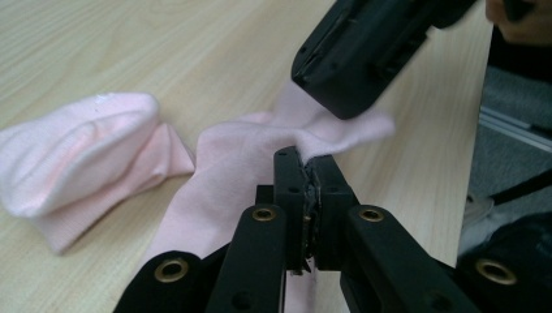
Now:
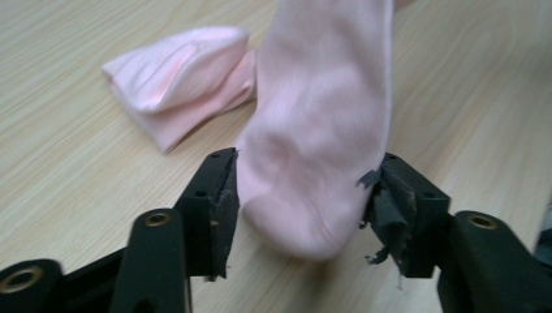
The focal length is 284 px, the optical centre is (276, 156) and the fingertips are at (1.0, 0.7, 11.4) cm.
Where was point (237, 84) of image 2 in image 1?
[147, 168]
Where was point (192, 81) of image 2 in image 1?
[84, 177]
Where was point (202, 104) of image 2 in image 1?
[104, 195]
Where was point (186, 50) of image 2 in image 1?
[80, 135]
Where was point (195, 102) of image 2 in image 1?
[95, 194]
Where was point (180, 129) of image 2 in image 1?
[77, 227]
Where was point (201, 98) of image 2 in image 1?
[101, 189]
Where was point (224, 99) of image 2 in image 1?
[132, 185]
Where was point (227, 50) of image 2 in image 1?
[130, 133]
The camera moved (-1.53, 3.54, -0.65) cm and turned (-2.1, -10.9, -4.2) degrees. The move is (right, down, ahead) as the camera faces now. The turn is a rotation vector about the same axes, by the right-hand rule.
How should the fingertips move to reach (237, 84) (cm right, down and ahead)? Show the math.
In image 1: (147, 168)
Lens distortion: small
Without the rotation = (147, 168) rotated by (2.1, 10.9, 4.2) degrees = (208, 150)
Disparity in y = 150 - 84 = 66 px
Pixels from centre = 150 - 156 = -6 px
Depth = (focal length * move down - pixels from centre * move ahead) / disparity = (284 * 3.54 - (-6) * (-0.65)) / 66 = (1005.36 - 3.9) / 66 = 1001.46 / 66 = 15.2 cm
Right of the camera = (x - centre x) * depth / focal length = (237 - 276) * 15.2 / 284 = -2.1 cm
Down from the camera = (y - centre y) * depth / focal length = (84 - 156) * 15.2 / 284 = -3.9 cm
From the fingertips = (right, down, depth) - fingertips = (-2.1, -3.9, 15.2) - (1.0, 0.7, 11.4) = (-3.1, -4.6, 3.8) cm
If I closed now, would that point be between the fingertips? no
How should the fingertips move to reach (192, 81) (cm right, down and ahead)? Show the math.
In image 1: (84, 177)
Lens distortion: small
Without the rotation = (84, 177) rotated by (2.1, 10.9, 4.2) degrees = (154, 154)
Disparity in y = 154 - 81 = 73 px
Pixels from centre = 154 - 156 = -2 px
Depth = (focal length * move down - pixels from centre * move ahead) / disparity = (284 * 3.54 - (-2) * (-0.65)) / 73 = (1005.36 - 1.3) / 73 = 1004.06 / 73 = 13.8 cm
Right of the camera = (x - centre x) * depth / focal length = (192 - 276) * 13.8 / 284 = -4.1 cm
Down from the camera = (y - centre y) * depth / focal length = (81 - 156) * 13.8 / 284 = -3.6 cm
From the fingertips = (right, down, depth) - fingertips = (-4.1, -3.6, 13.8) - (1.0, 0.7, 11.4) = (-5.1, -4.3, 2.4) cm
If I closed now, would that point be between the fingertips? no
